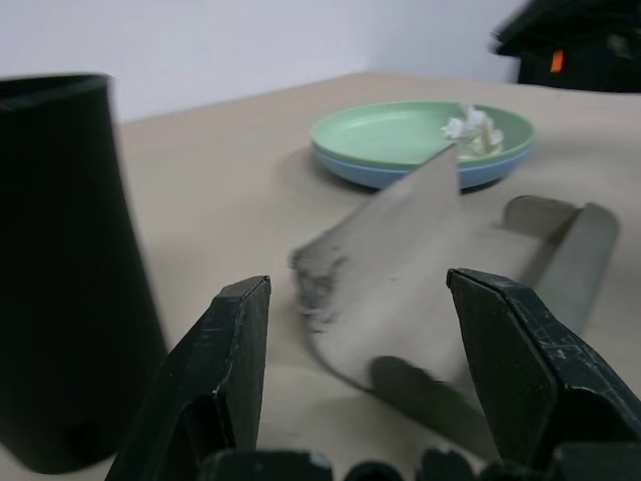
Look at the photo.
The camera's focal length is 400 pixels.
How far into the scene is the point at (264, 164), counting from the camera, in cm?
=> Estimated at 36.4 cm.
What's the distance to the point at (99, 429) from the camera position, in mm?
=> I'd say 127 mm.
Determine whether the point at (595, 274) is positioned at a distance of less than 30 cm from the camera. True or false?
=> True
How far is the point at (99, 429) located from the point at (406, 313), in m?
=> Just about 0.129 m.
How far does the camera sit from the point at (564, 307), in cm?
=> The point at (564, 307) sits about 13.9 cm away.
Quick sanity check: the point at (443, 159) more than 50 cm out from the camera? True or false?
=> False
